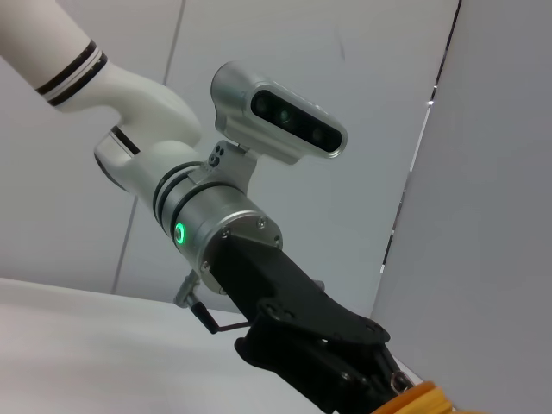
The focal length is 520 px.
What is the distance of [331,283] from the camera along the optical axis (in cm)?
91.1

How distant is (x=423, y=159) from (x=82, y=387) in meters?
0.63

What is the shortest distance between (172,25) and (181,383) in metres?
0.47

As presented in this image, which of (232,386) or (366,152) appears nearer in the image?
(232,386)

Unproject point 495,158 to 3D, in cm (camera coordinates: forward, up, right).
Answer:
(76.7, 7.3, 31.1)

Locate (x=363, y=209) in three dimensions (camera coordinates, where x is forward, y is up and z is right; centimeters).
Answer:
(90.1, -0.1, 14.1)

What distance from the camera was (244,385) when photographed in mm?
634

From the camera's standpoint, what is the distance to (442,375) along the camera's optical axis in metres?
0.78

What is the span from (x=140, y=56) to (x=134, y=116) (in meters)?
0.33

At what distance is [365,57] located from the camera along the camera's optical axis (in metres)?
0.84

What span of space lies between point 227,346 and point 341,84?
438 mm

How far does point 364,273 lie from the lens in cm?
92.8

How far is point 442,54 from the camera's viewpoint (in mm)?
887

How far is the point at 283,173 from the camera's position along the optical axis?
83.6 centimetres

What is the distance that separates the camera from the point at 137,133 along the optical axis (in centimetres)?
43.9

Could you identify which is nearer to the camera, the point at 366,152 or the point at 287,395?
the point at 287,395

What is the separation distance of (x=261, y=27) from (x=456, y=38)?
1.115 feet

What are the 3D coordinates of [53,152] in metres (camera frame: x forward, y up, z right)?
(0.726, 0.077, -0.314)

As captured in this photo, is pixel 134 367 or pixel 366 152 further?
pixel 366 152

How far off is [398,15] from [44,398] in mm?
726

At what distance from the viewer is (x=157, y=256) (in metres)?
0.81
